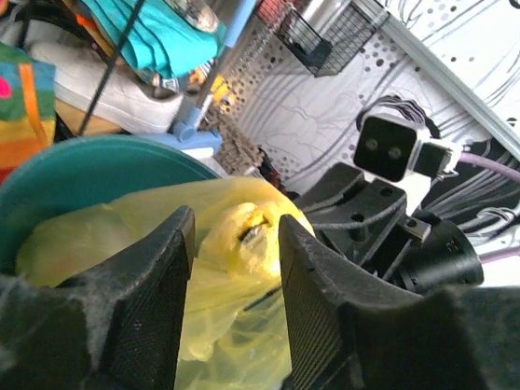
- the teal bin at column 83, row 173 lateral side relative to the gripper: left
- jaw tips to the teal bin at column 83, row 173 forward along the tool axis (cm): 13
